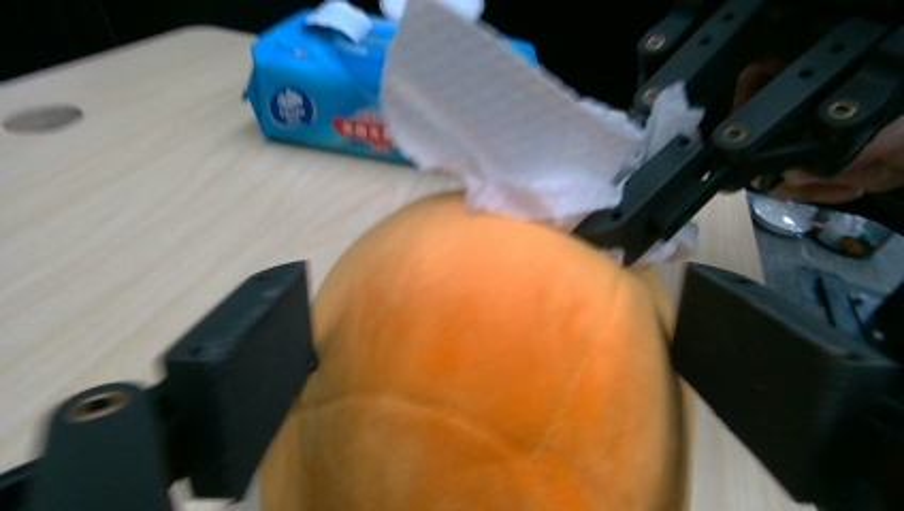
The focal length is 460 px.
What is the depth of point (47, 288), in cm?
22.5
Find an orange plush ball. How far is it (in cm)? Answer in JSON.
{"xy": [491, 397], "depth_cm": 7.2}
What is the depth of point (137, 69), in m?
0.438
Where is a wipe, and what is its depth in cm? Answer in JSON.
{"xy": [544, 152], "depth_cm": 11.1}
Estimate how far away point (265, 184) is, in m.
0.305
